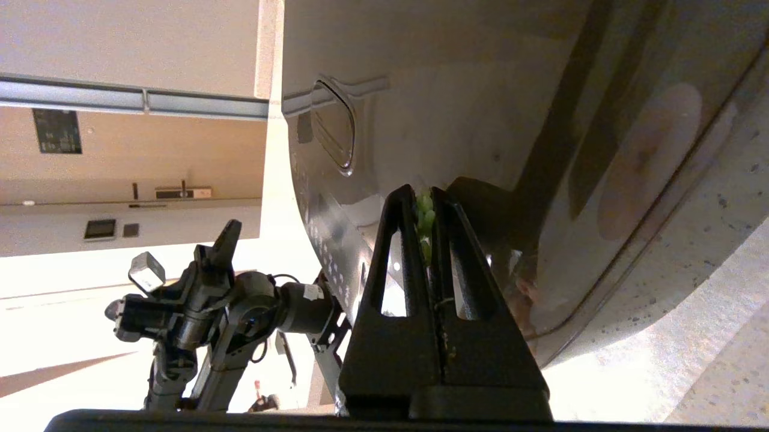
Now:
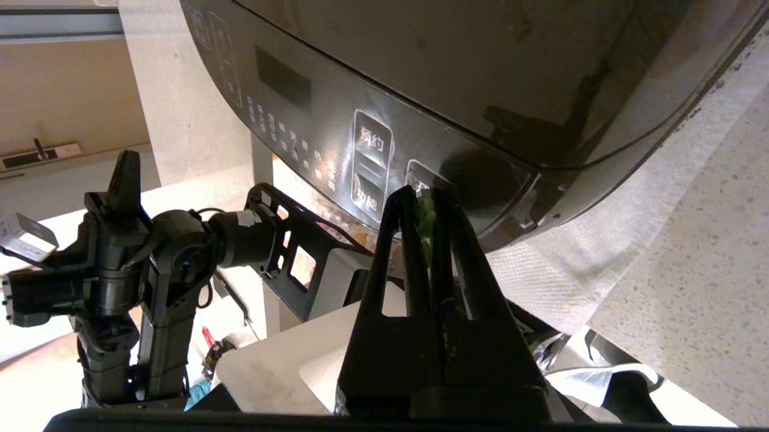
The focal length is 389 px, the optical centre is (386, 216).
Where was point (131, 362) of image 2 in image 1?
[184, 394]
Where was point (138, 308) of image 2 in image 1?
[204, 348]
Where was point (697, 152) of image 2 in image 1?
[706, 344]
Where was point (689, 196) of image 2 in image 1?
[700, 387]
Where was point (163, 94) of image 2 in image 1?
[280, 169]
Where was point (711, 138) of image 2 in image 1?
[720, 334]
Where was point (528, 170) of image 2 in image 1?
moved
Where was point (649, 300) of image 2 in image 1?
out of view
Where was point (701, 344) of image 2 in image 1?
out of view
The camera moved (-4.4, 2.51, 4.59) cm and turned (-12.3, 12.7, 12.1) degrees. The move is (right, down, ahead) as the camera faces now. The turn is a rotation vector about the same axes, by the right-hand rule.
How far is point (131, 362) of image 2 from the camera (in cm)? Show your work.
Match in image 1: (184, 394)
Lens distortion: small
Without the rotation = (184, 394) rotated by (12.3, -12.7, -12.1) degrees = (122, 366)
Shift in x = 122 - 131 = -9 px, too small to triangulate
Estimated depth: about 55.3 cm
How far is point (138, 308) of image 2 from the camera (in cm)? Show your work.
Match in image 1: (204, 348)
Lens distortion: small
Without the rotation = (204, 348) rotated by (12.3, -12.7, -12.1) degrees = (128, 317)
Shift in x = 128 - 138 = -10 px
Pixels from centre = 128 - 386 = -258 px
Depth = (focal length * move right - pixels from centre * move ahead) / shift = (389 * (-4.4) - (-258) * 4.59) / (-10) = (-1711.6 - (-1184.22)) / (-10) = -527.38 / (-10) = 52.7 cm
